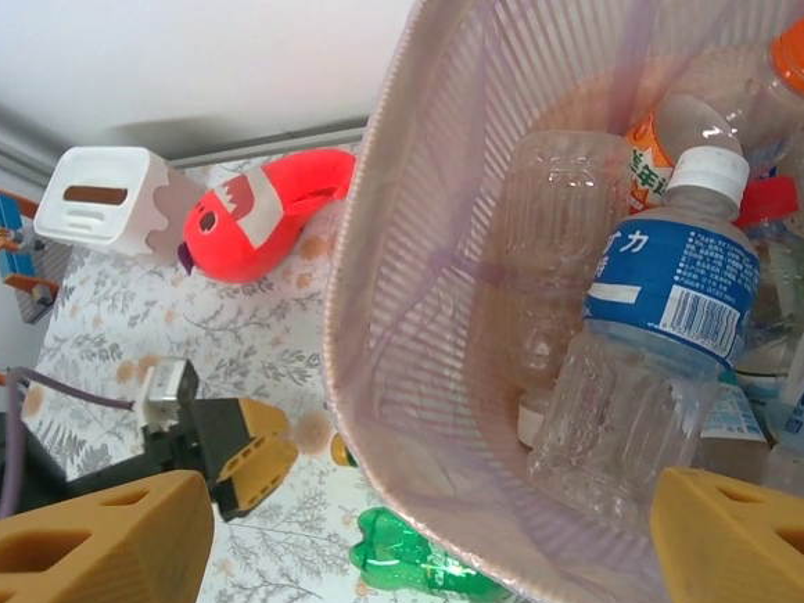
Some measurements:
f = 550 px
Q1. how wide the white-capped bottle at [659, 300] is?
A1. Around 60 mm across.

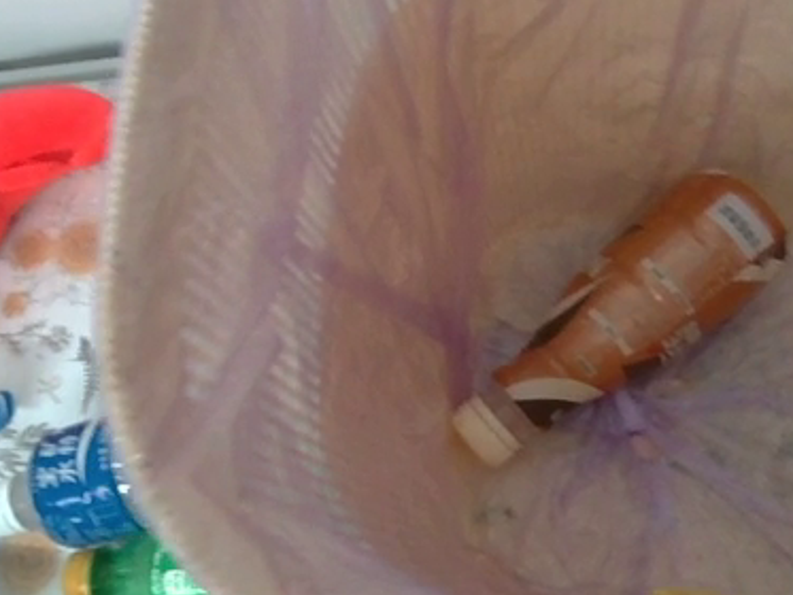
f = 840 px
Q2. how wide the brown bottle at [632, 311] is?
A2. Around 50 mm across.

